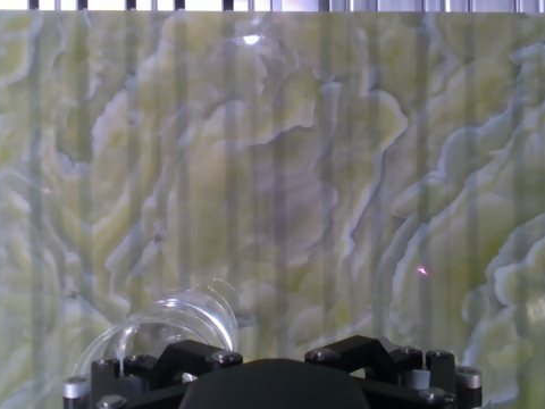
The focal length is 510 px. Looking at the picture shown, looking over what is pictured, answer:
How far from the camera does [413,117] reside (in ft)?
1.400

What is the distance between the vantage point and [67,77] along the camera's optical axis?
428 mm

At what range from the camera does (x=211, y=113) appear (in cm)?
42.8

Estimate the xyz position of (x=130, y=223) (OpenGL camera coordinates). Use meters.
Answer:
(-0.118, -0.015, -0.429)

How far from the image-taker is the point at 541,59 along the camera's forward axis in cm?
42.6

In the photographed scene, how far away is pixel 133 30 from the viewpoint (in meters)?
0.428

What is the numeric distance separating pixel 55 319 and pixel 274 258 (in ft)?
0.614

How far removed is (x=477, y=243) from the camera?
0.427 meters

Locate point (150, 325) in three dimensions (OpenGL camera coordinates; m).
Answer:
(-0.098, -0.097, -0.418)

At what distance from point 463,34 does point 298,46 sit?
0.139 metres

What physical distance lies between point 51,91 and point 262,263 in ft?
0.736

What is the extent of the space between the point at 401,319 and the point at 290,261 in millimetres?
105

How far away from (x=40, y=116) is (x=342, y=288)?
0.942ft

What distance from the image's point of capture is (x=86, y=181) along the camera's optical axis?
429 millimetres

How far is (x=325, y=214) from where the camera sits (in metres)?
0.428

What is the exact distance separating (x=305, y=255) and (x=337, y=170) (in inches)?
2.96

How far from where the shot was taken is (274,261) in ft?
1.406

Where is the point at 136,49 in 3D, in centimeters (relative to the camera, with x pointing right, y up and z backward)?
(-11.2, 12.8, -42.8)
